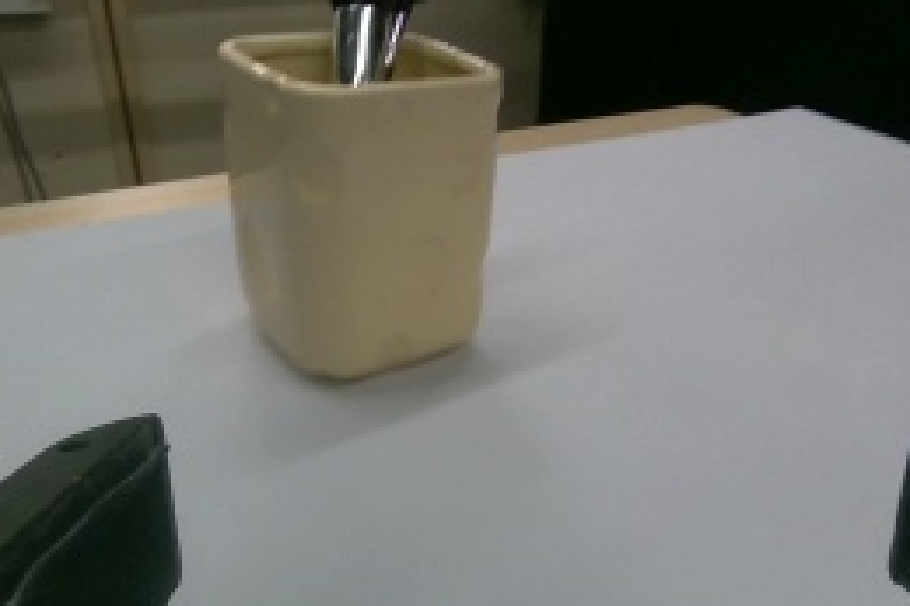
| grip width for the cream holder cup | 9.5 centimeters. |
